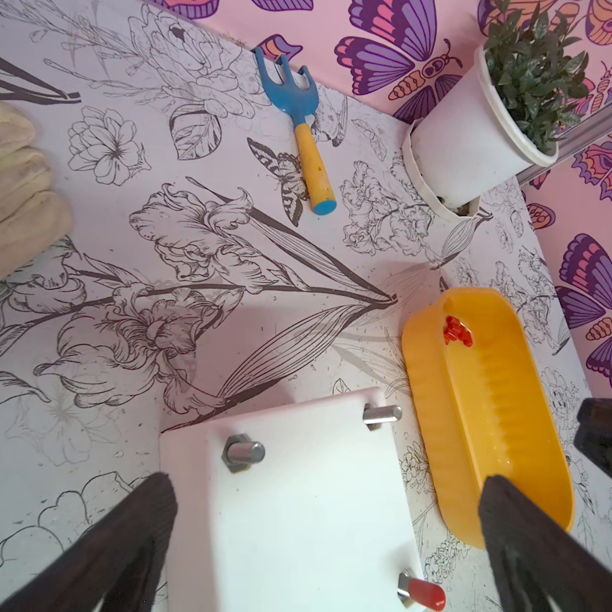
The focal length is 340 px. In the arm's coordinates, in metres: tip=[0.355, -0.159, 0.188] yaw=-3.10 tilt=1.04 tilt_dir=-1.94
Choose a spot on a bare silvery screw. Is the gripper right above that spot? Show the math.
Bare silvery screw: pixel (242, 451)
Going straight down, the gripper lands at: (241, 488)
Error right in the picture ~ -0.003 m
Error up in the picture ~ 0.013 m
Picture right, in the arm's axes = (cos(yaw), sin(yaw)) = (cos(-3.10), sin(-3.10)) = (-0.999, -0.042)
Picture up, in the arm's axes = (-sin(yaw), cos(yaw)) = (0.042, -0.999)
Move = error right * picture right + error up * picture up = -0.003 * (-0.999, -0.042) + 0.013 * (0.042, -0.999) = (0.004, -0.013) m
New position = tip + move = (0.355, -0.159) + (0.004, -0.013) = (0.359, -0.172) m
Distance to move = sqrt(0.004**2 + (-0.013)**2) = 0.014 m
Lined up (within 0.02 m)? 0.014 < 0.02, so yes
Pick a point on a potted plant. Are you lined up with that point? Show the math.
Potted plant: pixel (490, 128)
Going straight down, the gripper lands at: (241, 488)
Error right in the picture ~ 0.262 m
Error up in the picture ~ 0.353 m
Picture right, in the arm's axes = (cos(yaw), sin(yaw)) = (cos(-3.10), sin(-3.10)) = (-0.999, -0.042)
Picture up, in the arm's axes = (-sin(yaw), cos(yaw)) = (0.042, -0.999)
Move = error right * picture right + error up * picture up = 0.262 * (-0.999, -0.042) + 0.353 * (0.042, -0.999) = (-0.247, -0.364) m
New position = tip + move = (0.355, -0.159) + (-0.247, -0.364) = (0.108, -0.523) m
Distance to move = sqrt((-0.247)**2 + (-0.364)**2) = 0.440 m
Lined up (within 0.02 m)? 0.440 >= 0.02, so no
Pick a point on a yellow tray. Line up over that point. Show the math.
Yellow tray: pixel (480, 400)
Going straight down, the gripper lands at: (241, 488)
Error right in the picture ~ 0.348 m
Error up in the picture ~ 0.084 m
Picture right, in the arm's axes = (cos(yaw), sin(yaw)) = (cos(-3.10), sin(-3.10)) = (-0.999, -0.042)
Picture up, in the arm's axes = (-sin(yaw), cos(yaw)) = (0.042, -0.999)
Move = error right * picture right + error up * picture up = 0.348 * (-0.999, -0.042) + 0.084 * (0.042, -0.999) = (-0.344, -0.099) m
New position = tip + move = (0.355, -0.159) + (-0.344, -0.099) = (0.011, -0.258) m
Distance to move = sqrt((-0.344)**2 + (-0.099)**2) = 0.358 m
Lined up to begin with (within 0.02 m)? 0.358 >= 0.02, so no
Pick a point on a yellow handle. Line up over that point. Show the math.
Yellow handle: pixel (313, 169)
Going straight down, the gripper lands at: (241, 488)
Error right in the picture ~ 0.080 m
Error up in the picture ~ 0.279 m
Picture right, in the arm's axes = (cos(yaw), sin(yaw)) = (cos(-3.10), sin(-3.10)) = (-0.999, -0.042)
Picture up, in the arm's axes = (-sin(yaw), cos(yaw)) = (0.042, -0.999)
Move = error right * picture right + error up * picture up = 0.080 * (-0.999, -0.042) + 0.279 * (0.042, -0.999) = (-0.068, -0.282) m
New position = tip + move = (0.355, -0.159) + (-0.068, -0.282) = (0.287, -0.441) m
Distance to move = sqrt((-0.068)**2 + (-0.282)**2) = 0.290 m
Lined up to begin with (within 0.02 m)? 0.290 >= 0.02, so no
